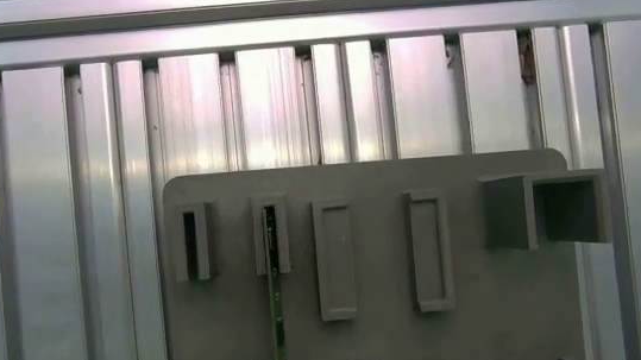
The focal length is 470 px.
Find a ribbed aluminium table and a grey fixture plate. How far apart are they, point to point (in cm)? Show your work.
Ribbed aluminium table: at (52, 270), depth ≈ 23.6 cm
Grey fixture plate: at (456, 353), depth ≈ 23.4 cm
Difference in the image plane ≈ 20.7 cm
Depth difference = 23.6 − 23.4 = 0.2 cm
Total distance = √(difference in the image plane² + depth difference²) = √(20.7² + 0.2²) = 20.7 cm
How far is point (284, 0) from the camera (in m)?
0.244
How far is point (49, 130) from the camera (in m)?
0.239
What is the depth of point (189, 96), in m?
0.243
